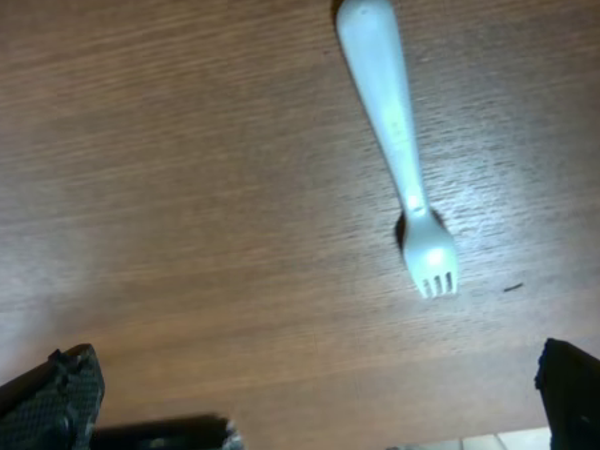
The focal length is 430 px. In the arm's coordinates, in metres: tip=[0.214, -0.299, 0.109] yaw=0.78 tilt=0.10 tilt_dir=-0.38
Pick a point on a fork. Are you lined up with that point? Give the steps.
Fork: pixel (367, 25)
Where the gripper would land: (300, 159)
Offset right in the picture ≈ 0.025 m
Offset up in the picture ≈ 0.058 m
Picture right, in the arm's axes = (cos(yaw), sin(yaw)) = (cos(0.78), sin(0.78)) = (0.711, 0.703)
Picture up, in the arm's axes = (-sin(yaw), cos(yaw)) = (-0.703, 0.711)
Move = offset right × picture right + offset up × picture up = 0.025 × (0.711, 0.703) + 0.058 × (-0.703, 0.711) = (-0.023, 0.059) m
New position = tip + move = (0.214, -0.299) + (-0.023, 0.059) = (0.191, -0.240) m
Length of the move = √((-0.023)² + 0.059²) = 0.063 m
Lined up (within 0.02 m)? 0.063 ≥ 0.02, so no
